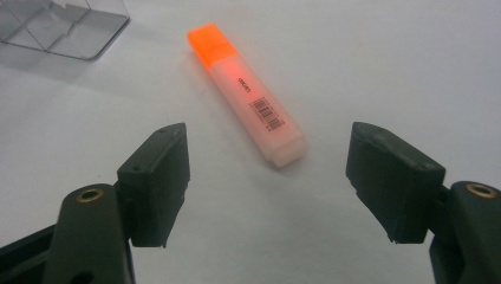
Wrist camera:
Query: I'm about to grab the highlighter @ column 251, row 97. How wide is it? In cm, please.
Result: 2.3
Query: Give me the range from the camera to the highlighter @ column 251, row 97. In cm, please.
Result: 15.2
